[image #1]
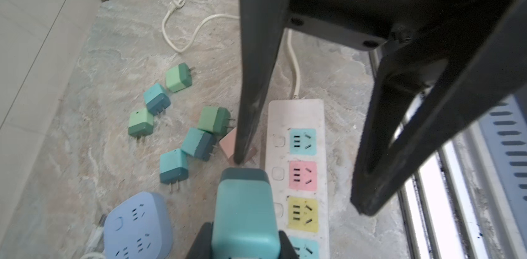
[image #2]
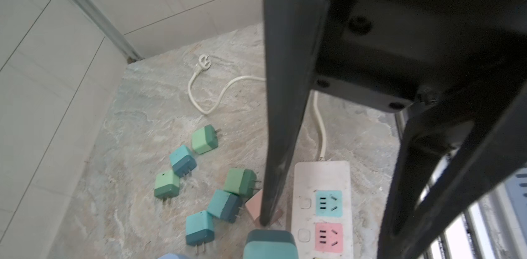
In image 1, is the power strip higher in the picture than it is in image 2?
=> Yes
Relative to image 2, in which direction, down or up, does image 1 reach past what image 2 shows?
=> Down
